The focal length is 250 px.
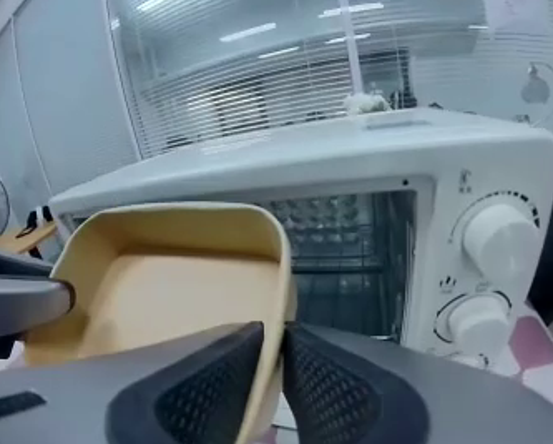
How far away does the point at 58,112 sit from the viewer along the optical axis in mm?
1203

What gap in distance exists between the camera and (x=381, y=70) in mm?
755

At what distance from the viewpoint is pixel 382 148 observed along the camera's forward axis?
0.11 meters

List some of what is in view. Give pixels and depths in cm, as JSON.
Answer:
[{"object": "microwave", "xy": [412, 182], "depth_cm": 11.5}, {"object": "container", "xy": [170, 281], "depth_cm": 15.8}]

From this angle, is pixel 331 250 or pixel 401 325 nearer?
pixel 401 325

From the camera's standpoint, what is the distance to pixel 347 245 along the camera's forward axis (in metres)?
0.42

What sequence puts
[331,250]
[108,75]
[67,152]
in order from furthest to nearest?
1. [67,152]
2. [108,75]
3. [331,250]

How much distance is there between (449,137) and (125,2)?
147.8 centimetres

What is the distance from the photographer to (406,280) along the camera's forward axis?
17.0cm

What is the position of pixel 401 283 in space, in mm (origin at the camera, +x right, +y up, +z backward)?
(101, -51, -190)

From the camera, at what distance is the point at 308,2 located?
0.70m

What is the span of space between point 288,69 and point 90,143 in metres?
1.21

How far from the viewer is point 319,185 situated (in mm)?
128

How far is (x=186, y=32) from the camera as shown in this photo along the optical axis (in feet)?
2.81

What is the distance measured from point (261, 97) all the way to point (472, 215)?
0.95 meters

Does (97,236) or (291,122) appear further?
(291,122)

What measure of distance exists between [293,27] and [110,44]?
3.048 feet

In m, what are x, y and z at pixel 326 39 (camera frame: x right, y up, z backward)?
(0.178, 0.651, -0.753)
